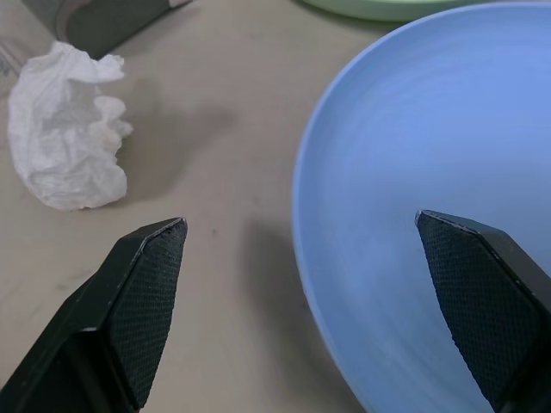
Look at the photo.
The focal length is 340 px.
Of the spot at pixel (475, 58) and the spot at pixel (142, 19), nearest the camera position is the spot at pixel (475, 58).
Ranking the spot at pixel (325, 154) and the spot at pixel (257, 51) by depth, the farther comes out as the spot at pixel (257, 51).
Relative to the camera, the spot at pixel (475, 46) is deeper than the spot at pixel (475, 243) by 8.1 centimeters.
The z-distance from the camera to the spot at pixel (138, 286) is 6.8 centimeters.
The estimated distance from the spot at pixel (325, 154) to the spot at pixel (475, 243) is 7.2 centimeters.
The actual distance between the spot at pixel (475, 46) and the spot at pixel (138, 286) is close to 17.4 centimeters.
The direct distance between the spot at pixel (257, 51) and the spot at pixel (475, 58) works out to 11.0 centimeters.
